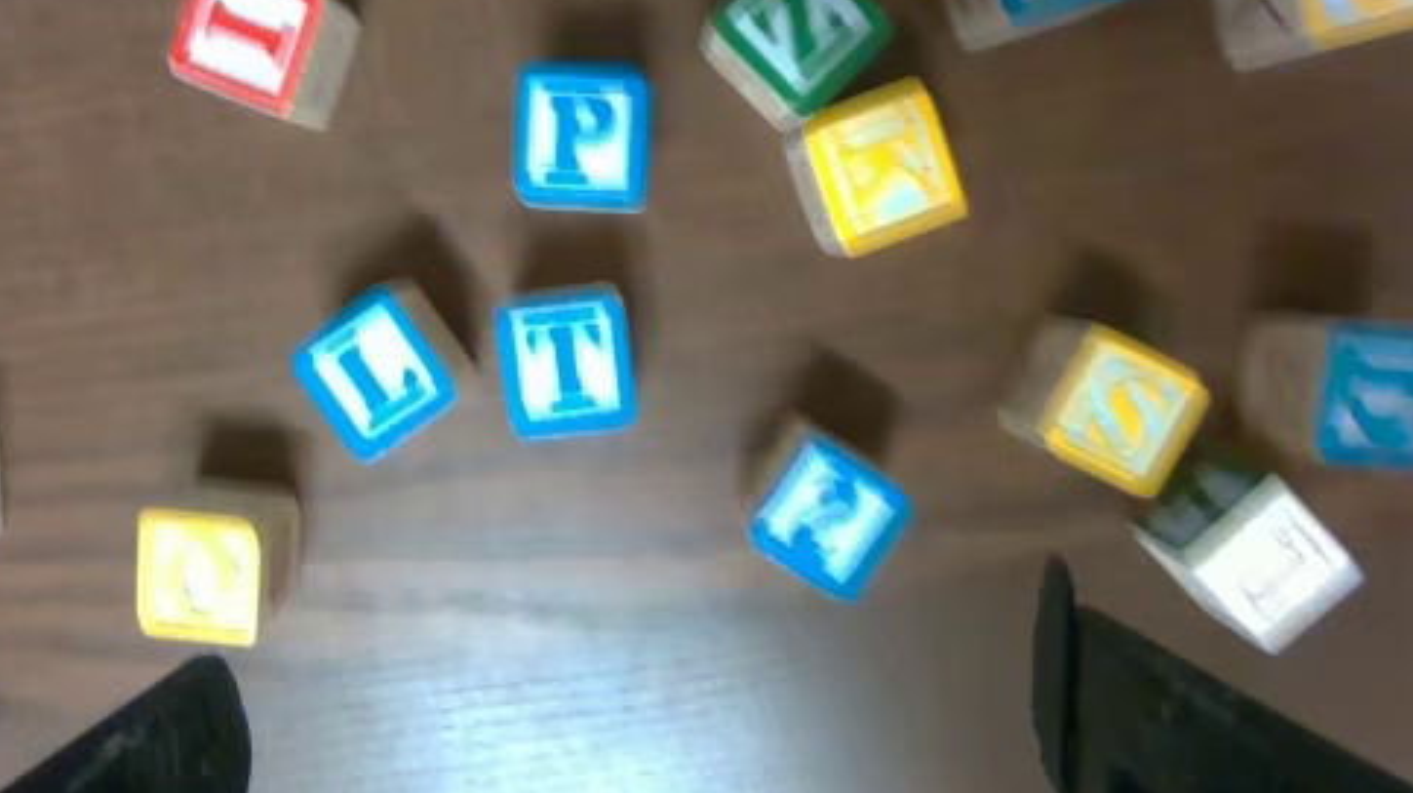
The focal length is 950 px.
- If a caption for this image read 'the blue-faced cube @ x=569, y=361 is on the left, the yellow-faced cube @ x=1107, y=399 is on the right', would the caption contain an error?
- No.
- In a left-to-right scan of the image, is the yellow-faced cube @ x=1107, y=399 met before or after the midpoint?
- After.
